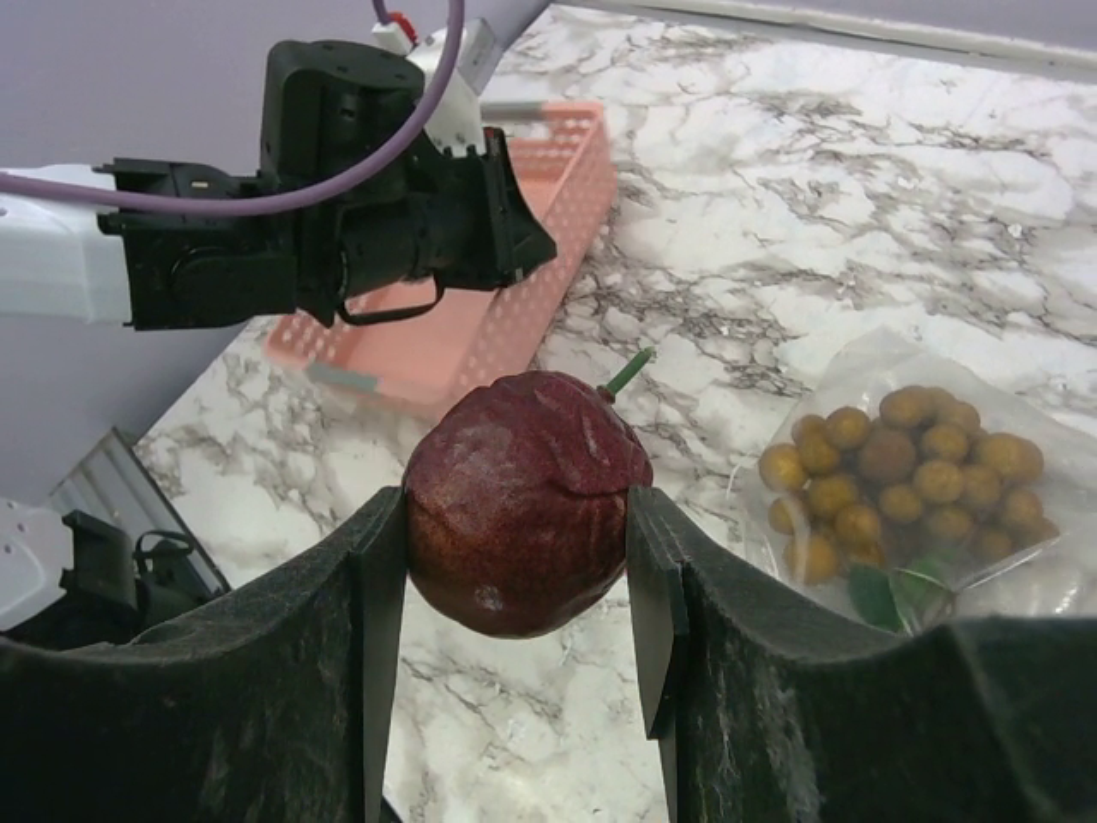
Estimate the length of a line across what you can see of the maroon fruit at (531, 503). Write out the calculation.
Physical size ≈ 5.7 cm
Opposite edges: (523, 372), (540, 634)
Apparent size = √((540 - 523)² + (634 - 372)²) = 263 px
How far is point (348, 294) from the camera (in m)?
0.361
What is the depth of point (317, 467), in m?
0.589
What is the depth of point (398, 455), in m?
0.562
